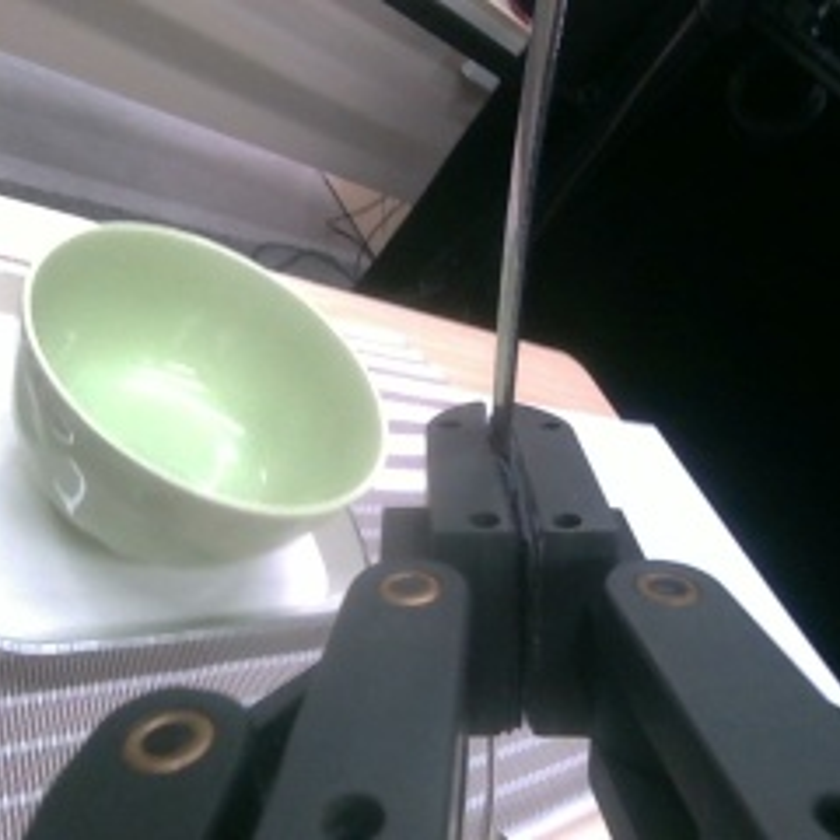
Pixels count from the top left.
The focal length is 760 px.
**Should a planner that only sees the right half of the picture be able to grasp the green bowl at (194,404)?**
no

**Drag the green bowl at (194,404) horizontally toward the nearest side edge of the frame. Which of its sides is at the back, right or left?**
right

